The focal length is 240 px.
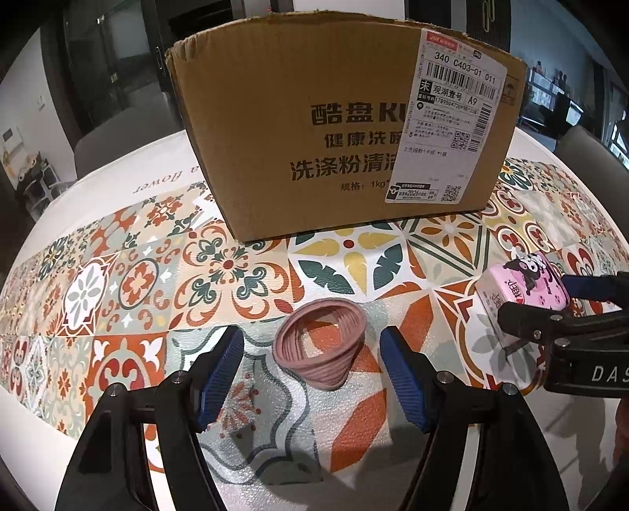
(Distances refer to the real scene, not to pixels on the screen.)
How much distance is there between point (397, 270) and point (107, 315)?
238 millimetres

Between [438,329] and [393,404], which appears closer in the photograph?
[393,404]

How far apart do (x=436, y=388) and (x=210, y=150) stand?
0.153m

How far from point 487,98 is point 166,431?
0.746ft

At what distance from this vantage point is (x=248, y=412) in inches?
4.31

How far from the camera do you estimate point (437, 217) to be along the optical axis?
0.186 meters

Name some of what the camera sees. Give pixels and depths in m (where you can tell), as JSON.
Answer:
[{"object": "patterned cloth", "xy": [138, 283], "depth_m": 0.169}, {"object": "pink ribbed ring", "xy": [320, 347]}, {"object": "cardboard box", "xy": [315, 129], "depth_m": 0.115}, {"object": "desk", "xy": [118, 177], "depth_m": 0.333}]

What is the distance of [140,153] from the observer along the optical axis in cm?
39.0

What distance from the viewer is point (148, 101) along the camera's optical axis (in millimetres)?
389

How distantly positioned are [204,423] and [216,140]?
0.427ft

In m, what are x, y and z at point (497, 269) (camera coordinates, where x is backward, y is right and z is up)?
(-0.120, 0.118, -0.001)

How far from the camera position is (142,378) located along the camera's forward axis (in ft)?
0.393

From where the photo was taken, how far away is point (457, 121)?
11.3 cm

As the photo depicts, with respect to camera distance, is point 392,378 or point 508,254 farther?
point 508,254

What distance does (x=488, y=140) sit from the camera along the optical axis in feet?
0.404

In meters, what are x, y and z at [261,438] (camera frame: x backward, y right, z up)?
(-0.101, -0.026, -0.089)

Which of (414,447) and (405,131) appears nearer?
(414,447)

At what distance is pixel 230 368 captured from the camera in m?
0.096
